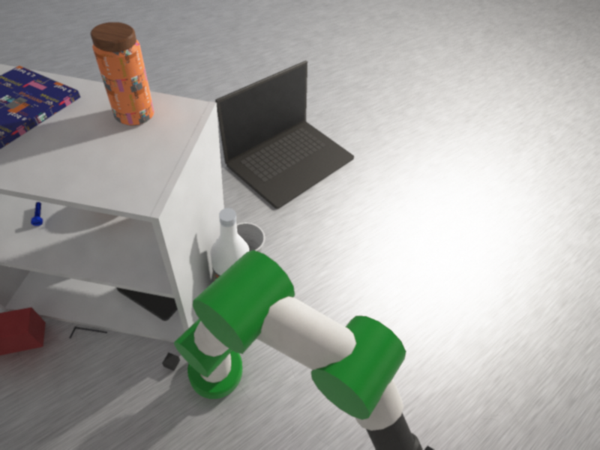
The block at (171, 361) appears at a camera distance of 0.81 m.
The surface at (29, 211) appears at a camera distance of 0.76 m.
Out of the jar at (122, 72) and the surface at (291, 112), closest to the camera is the jar at (122, 72).
